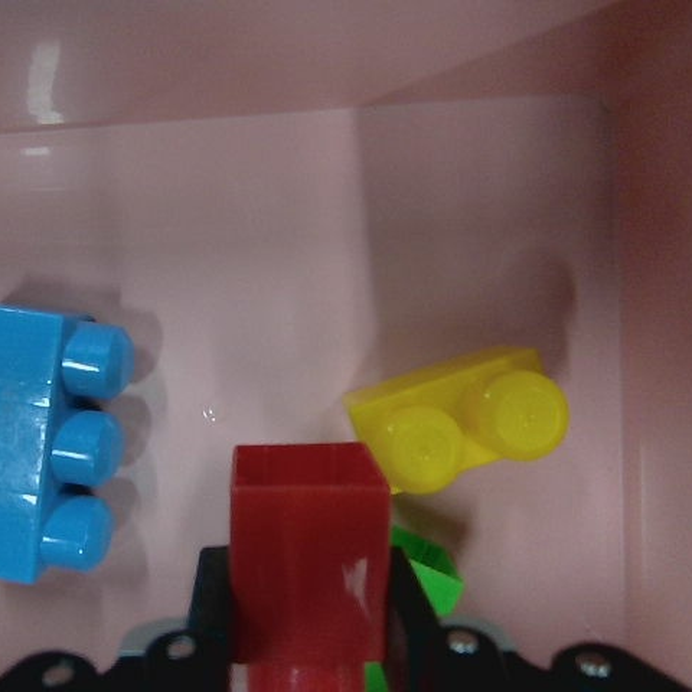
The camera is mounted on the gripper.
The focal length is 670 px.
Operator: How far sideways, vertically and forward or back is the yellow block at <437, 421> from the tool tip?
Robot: right 4 cm, up 3 cm, forward 4 cm
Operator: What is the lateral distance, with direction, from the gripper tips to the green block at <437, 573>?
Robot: right 5 cm
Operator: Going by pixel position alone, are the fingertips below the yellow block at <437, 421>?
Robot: yes
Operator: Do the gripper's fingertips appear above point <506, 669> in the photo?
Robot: yes
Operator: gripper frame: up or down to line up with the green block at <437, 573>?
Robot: down
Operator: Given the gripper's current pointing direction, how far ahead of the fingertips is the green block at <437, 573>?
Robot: approx. 6 cm
